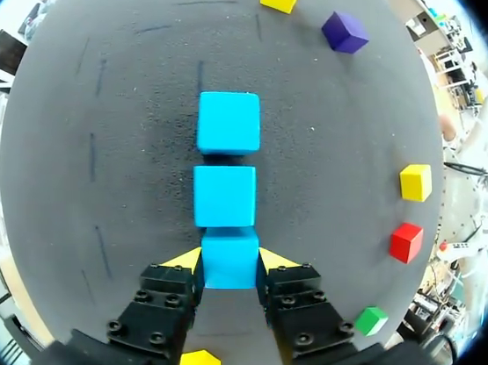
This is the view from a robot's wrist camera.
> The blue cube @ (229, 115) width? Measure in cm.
The estimated width of the blue cube @ (229, 115) is 3.0 centimeters.
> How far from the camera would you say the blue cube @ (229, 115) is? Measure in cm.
The blue cube @ (229, 115) sits 8.7 centimeters from the camera.
